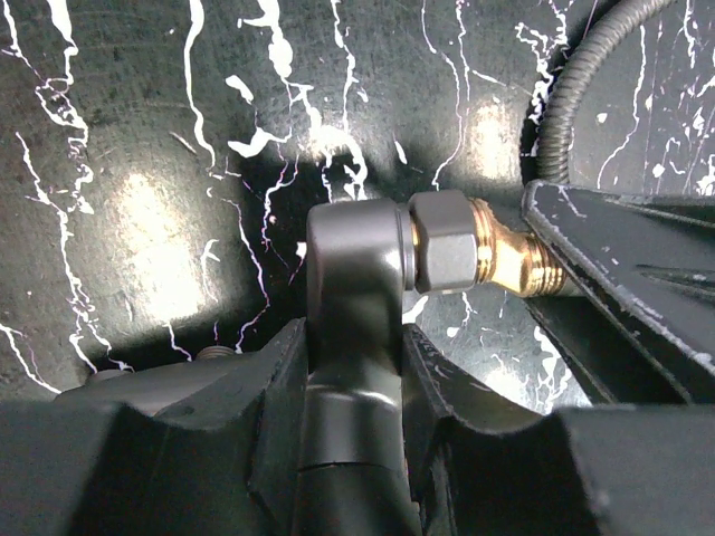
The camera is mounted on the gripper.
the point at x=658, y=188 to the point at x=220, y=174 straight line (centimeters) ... 22
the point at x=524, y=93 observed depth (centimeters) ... 19
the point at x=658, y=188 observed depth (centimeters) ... 23
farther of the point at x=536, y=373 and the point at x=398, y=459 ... point at x=536, y=373
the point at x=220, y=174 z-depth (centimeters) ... 17
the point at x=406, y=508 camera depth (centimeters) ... 12
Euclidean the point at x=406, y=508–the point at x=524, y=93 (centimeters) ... 17
